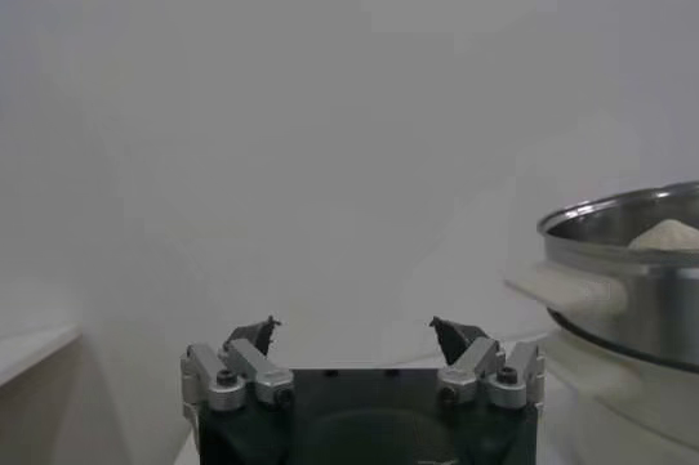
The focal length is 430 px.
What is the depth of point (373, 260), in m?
0.643
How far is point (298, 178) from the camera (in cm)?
61.9
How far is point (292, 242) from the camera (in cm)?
63.4
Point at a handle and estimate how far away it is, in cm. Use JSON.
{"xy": [575, 291], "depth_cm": 28.2}
